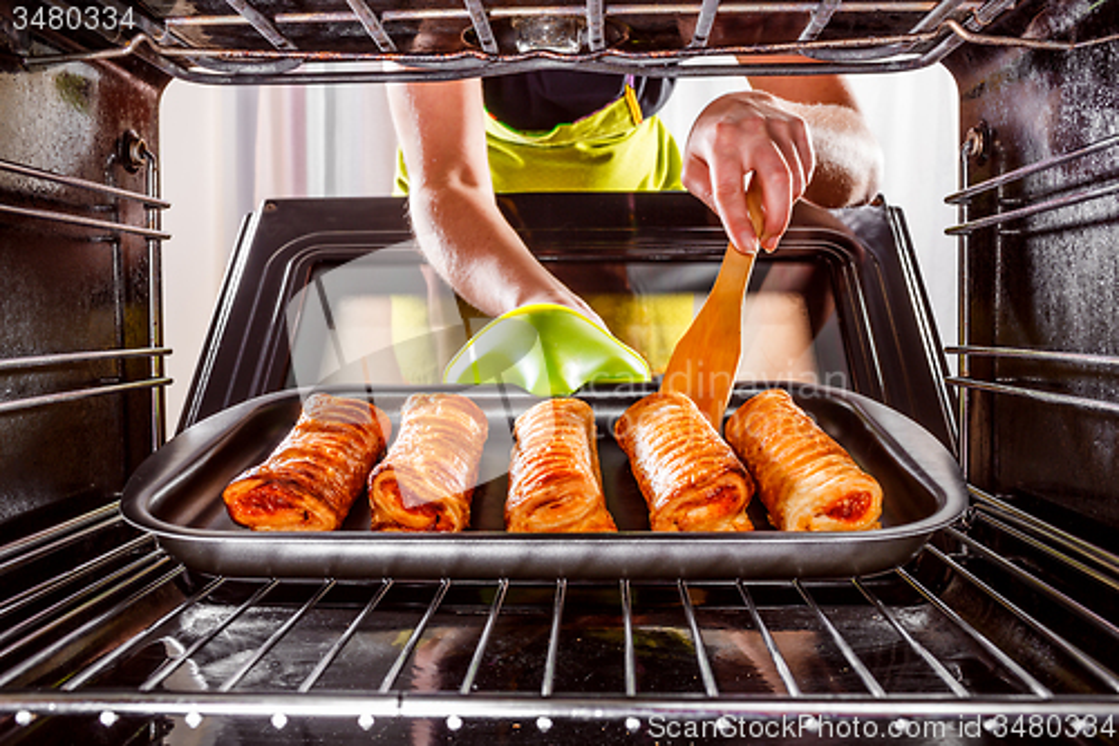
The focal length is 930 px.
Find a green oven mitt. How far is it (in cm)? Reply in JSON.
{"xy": [544, 352], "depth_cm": 62.4}
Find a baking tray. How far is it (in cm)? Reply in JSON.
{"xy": [538, 558], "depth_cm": 40.4}
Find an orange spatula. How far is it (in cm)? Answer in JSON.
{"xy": [715, 334], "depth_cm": 59.3}
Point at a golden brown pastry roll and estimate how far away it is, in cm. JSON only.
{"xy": [312, 469], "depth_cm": 49.6}
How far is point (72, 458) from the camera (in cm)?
48.1
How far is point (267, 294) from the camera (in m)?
0.643
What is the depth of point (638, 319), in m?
0.686
